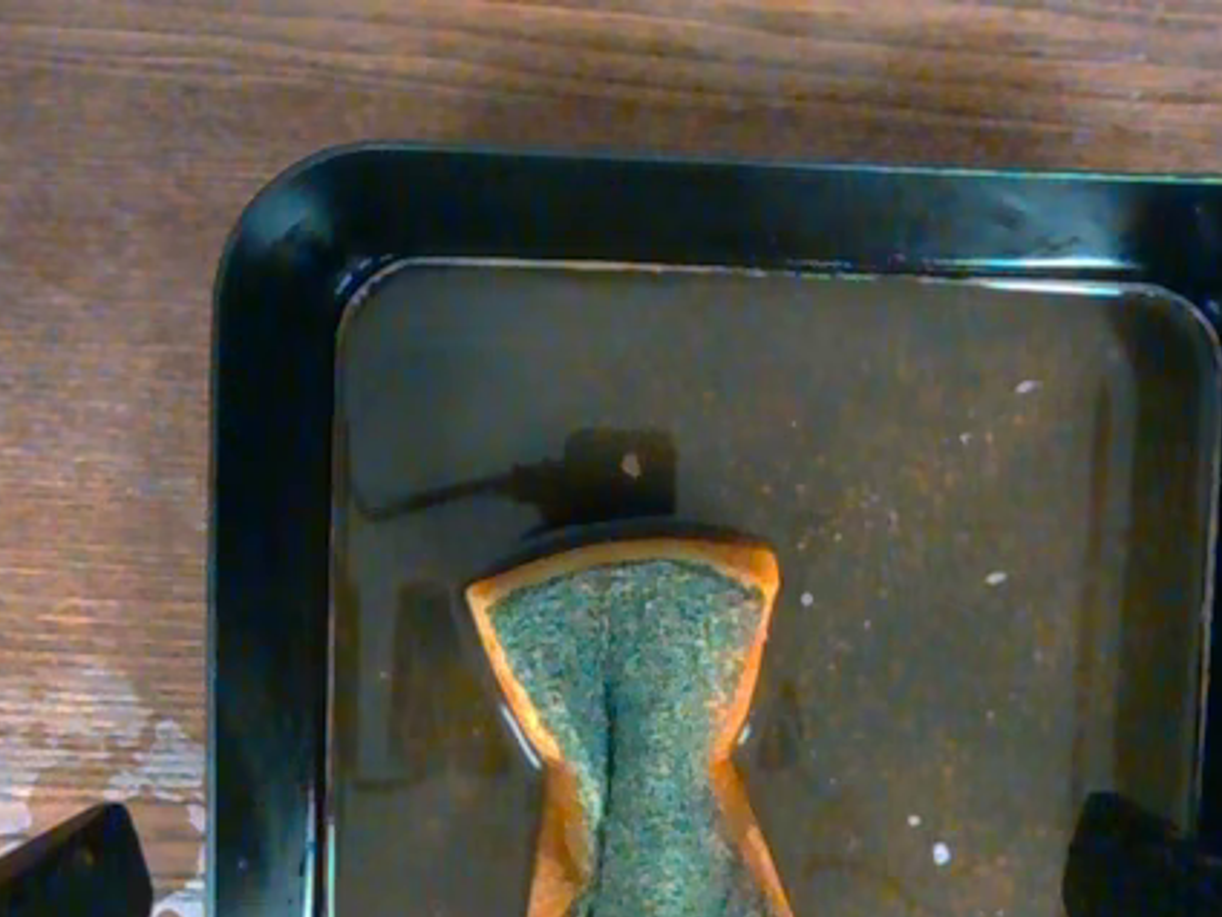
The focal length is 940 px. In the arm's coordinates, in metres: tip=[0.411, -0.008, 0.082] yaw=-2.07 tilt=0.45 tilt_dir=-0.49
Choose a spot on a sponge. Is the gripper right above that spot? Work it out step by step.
Sponge: pixel (621, 624)
Spot straight below the gripper: (610, 726)
Offset right in the picture ≈ 0.002 m
Offset up in the picture ≈ 0.016 m
Picture right, in the arm's axes = (cos(yaw), sin(yaw)) = (cos(-2.07), sin(-2.07)) = (-0.479, -0.878)
Picture up, in the arm's axes = (-sin(yaw), cos(yaw)) = (0.878, -0.479)
Move = offset right · picture right + offset up · picture up = 0.002 · (-0.479, -0.878) + 0.016 · (0.878, -0.479) = (0.013, -0.009) m
New position = tip + move = (0.411, -0.008) + (0.013, -0.009) = (0.424, -0.017) m
Length of the move = √(0.013² + (-0.009)²) = 0.016 m
Lined up (within 0.02 m)? 0.016 < 0.02, so yes
